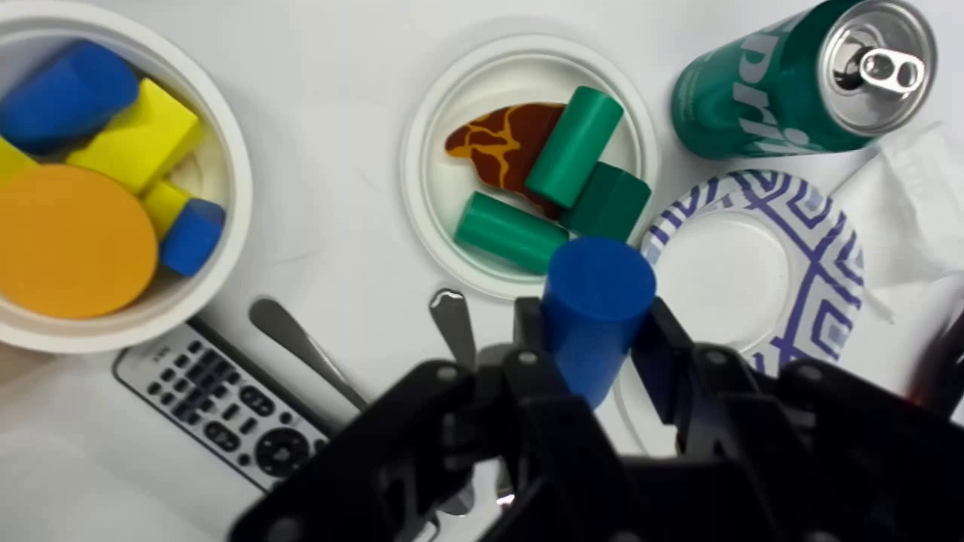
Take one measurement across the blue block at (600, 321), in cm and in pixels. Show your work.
Actual size ≈ 2.7 cm
Edges: (543, 294), (633, 337)
Size in pixels = √((633 - 543)² + (337 - 294)²) = 100 px
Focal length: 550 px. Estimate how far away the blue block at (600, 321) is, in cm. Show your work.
Depth = focal length × actual size / size in pixels = 550 × 2.7 / 100 = 14.8 cm
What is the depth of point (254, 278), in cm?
31.8
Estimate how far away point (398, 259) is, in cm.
32.9
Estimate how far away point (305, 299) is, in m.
0.325
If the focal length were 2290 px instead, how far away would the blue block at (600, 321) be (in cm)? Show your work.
Depth = focal length × actual size / size in pixels = 2290 × 2.7 / 100 = 61.8 cm
